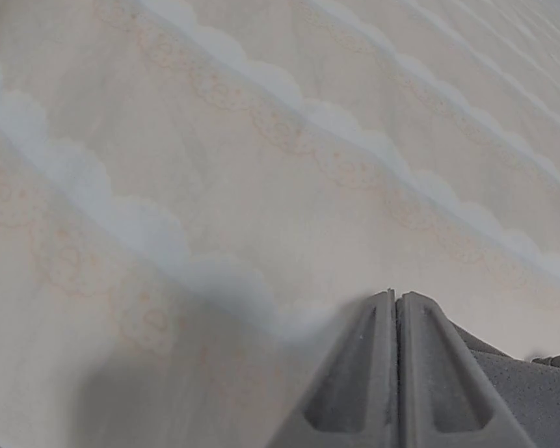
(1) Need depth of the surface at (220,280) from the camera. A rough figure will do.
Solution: 0.10 meters.
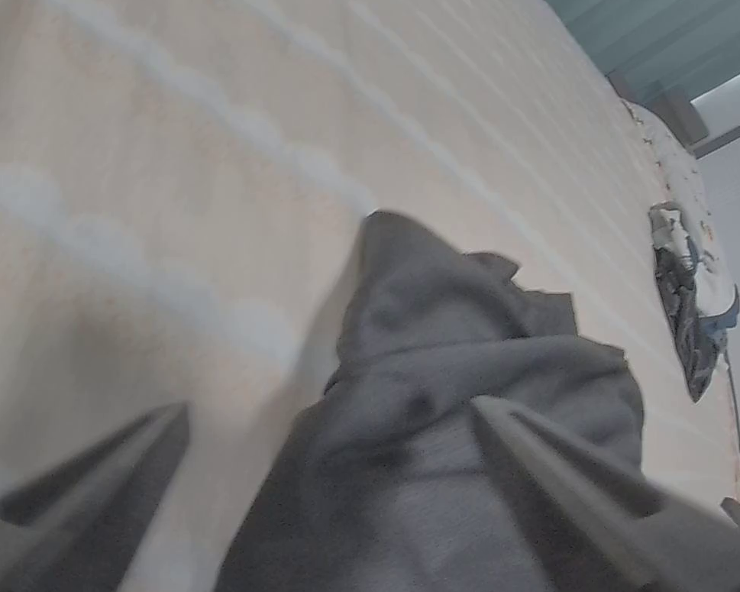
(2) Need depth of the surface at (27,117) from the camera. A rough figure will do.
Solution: 0.09 meters.
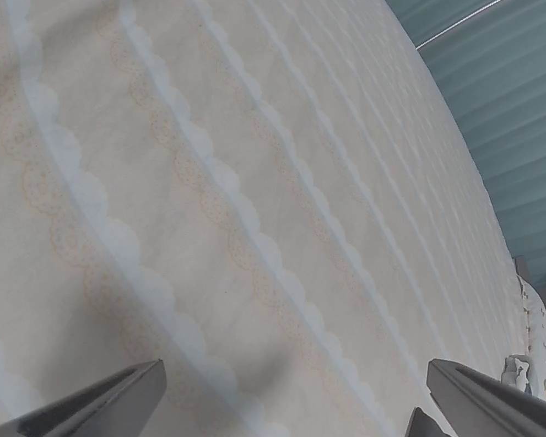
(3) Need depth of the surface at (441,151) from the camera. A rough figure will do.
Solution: 0.60 meters.
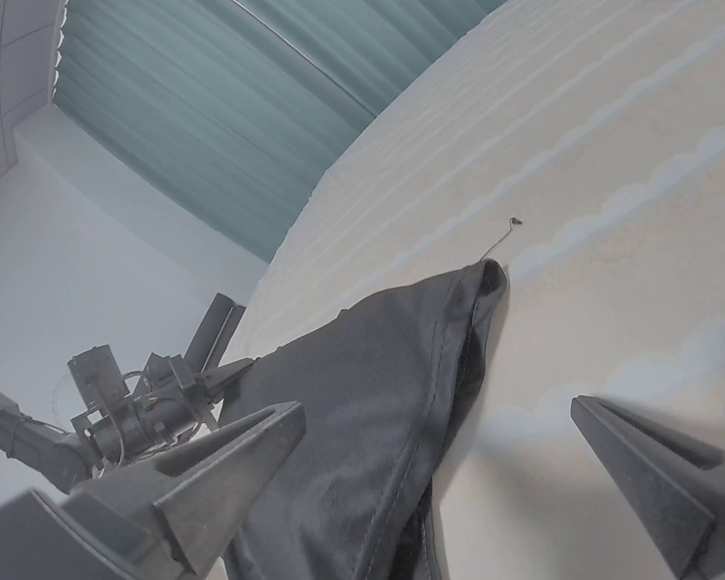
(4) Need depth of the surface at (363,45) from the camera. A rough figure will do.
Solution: 1.18 meters.
